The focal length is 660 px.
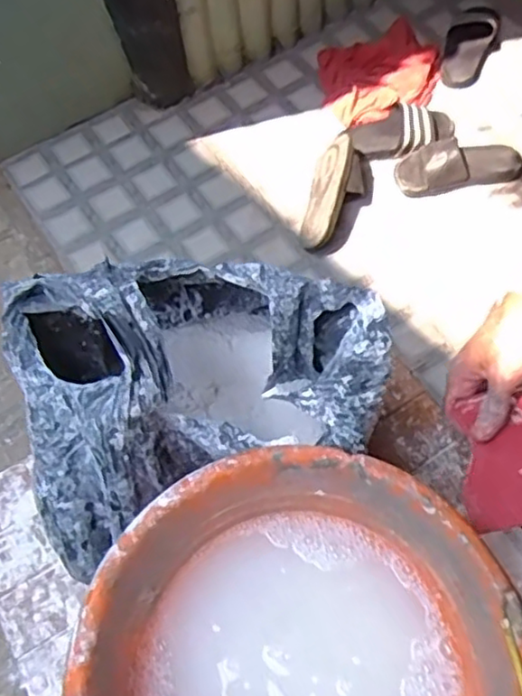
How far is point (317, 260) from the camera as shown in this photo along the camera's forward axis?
1282mm

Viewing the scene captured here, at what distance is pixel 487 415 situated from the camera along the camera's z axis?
52.2 centimetres

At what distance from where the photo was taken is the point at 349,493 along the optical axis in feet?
1.533

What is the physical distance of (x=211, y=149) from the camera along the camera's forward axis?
55.95 inches

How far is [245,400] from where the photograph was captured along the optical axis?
608mm

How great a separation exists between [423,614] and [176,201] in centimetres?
105.9

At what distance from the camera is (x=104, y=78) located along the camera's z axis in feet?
4.692

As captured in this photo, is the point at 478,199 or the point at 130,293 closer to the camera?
the point at 130,293

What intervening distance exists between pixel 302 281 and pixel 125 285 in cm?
11.8

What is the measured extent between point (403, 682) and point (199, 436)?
8.67 inches

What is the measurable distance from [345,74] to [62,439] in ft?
4.167

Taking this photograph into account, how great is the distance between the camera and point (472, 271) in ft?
4.177

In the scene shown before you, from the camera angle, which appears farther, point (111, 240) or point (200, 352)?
point (111, 240)

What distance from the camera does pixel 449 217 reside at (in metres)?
1.319

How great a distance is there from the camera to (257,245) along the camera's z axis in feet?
4.315

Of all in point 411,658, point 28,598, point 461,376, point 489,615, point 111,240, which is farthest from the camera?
point 111,240

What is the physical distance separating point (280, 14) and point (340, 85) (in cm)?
20.3

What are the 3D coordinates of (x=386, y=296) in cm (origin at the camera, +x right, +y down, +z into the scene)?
(23.8, -9.7, 123.7)

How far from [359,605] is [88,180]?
1.141 meters

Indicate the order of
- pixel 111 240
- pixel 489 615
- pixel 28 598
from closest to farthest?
pixel 489 615 < pixel 28 598 < pixel 111 240

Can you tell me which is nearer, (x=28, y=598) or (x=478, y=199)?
(x=28, y=598)

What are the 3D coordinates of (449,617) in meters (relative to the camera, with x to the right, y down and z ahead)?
(0.131, 0.188, 0.453)

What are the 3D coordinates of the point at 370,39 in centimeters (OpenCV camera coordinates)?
(25.5, -71.8, 152.3)
